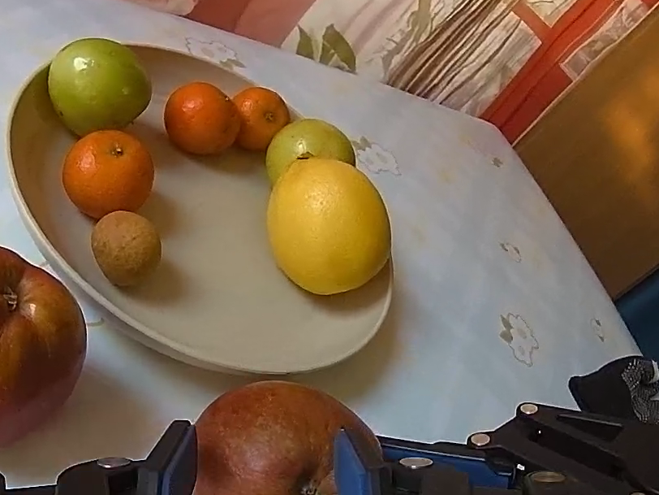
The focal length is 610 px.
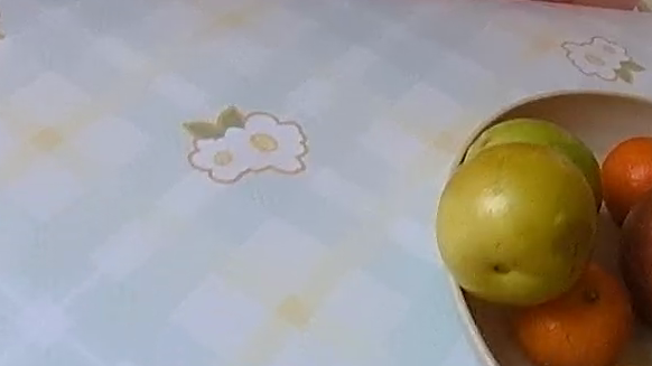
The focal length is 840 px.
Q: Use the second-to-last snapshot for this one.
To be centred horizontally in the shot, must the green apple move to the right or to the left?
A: right
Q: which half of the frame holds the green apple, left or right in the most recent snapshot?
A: right
